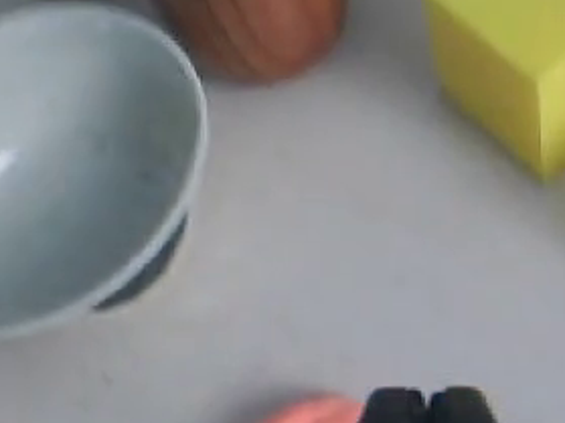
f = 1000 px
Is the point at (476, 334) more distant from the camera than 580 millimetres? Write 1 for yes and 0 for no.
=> 0
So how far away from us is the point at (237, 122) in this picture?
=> 40.7 centimetres.
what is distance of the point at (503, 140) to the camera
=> Its depth is about 36.1 centimetres.
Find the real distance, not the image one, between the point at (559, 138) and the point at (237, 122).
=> It comes to 13.3 centimetres.
